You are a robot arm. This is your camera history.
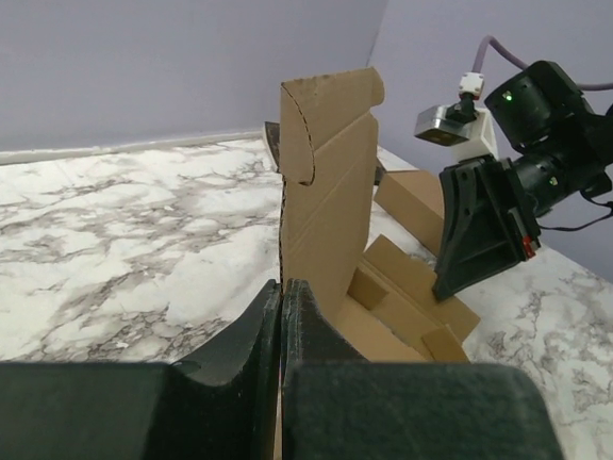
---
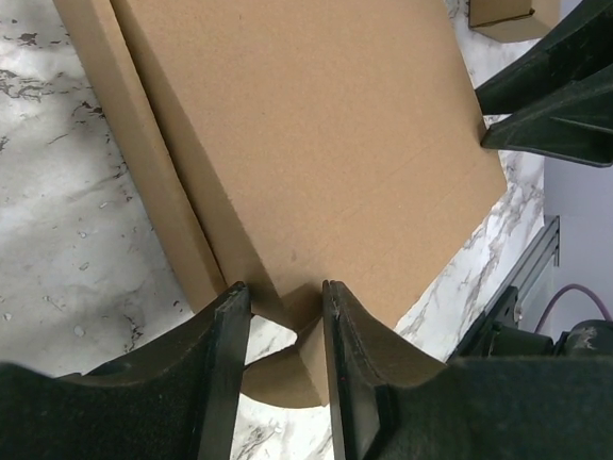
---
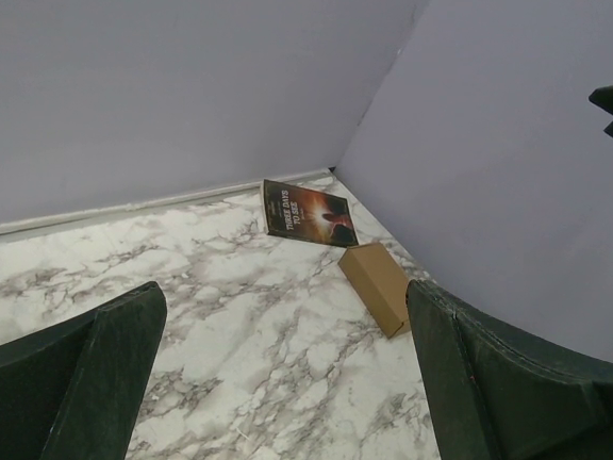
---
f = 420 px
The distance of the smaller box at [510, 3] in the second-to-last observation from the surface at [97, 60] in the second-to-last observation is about 34.1 cm.
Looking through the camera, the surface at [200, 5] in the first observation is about 58.3 cm away.
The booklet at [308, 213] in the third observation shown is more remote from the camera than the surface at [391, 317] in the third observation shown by 16.5 cm.
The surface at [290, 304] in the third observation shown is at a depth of 72.1 cm.
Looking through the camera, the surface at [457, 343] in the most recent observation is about 10.3 cm away.
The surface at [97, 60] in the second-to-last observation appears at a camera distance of 13.2 cm.
